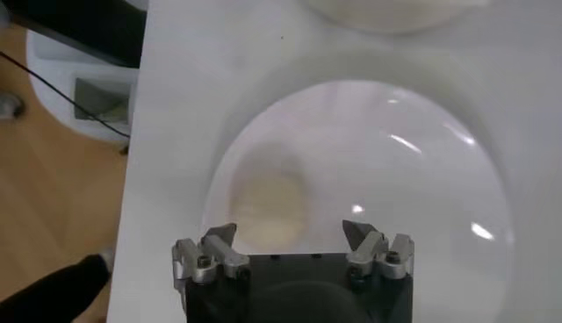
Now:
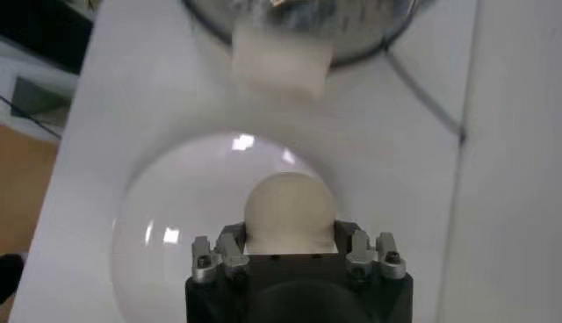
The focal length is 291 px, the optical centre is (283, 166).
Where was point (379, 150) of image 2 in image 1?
[542, 85]
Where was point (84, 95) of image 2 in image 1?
[155, 62]
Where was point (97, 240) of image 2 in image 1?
[191, 234]
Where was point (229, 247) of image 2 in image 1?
on the gripper
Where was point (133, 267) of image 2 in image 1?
hidden
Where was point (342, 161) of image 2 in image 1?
[489, 105]
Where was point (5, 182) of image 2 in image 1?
[82, 185]
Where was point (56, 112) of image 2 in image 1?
[118, 110]
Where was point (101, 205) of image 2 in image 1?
[190, 192]
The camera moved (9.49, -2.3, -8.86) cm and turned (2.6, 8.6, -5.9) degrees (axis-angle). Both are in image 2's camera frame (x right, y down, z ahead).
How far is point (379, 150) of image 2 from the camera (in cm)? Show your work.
In image 1: (542, 85)
Lens distortion: small
With the camera's turn undone = (542, 85) rotated by (-2.6, -8.6, 5.9) degrees = (476, 129)
Shift in x = 476 - 379 = 97 px
Pixels from centre = 476 - 283 = 193 px
Depth = (focal length · move right - pixels from centre · move ahead) / shift = (291 · 9.49 - 193 · (-8.86)) / 97 = (2761.59 - (-1709.98)) / 97 = 4471.57 / 97 = 46.1 cm
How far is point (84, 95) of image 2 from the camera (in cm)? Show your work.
In image 1: (155, 62)
Lens distortion: small
With the camera's turn undone = (155, 62) rotated by (-2.6, -8.6, 5.9) degrees = (113, 53)
Shift in y = 53 - 95 = -42 px
Pixels from centre = 53 - 166 = -113 px
Depth = (focal length · move down - pixels from centre · move ahead) / shift = (291 · (-2.3) - (-113) · (-8.86)) / (-42) = (-669.3 - 1001.18) / (-42) = -1670.48 / (-42) = 39.8 cm
